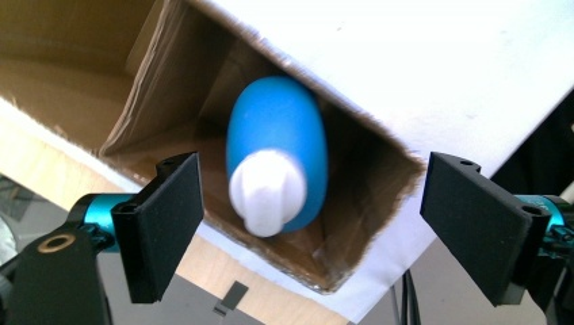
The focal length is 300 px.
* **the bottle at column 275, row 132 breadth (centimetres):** 5.1
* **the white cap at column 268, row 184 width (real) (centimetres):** 3.2
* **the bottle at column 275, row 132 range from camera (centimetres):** 13.9
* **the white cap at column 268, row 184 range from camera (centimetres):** 11.6
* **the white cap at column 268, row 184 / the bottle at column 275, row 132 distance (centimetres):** 3.3
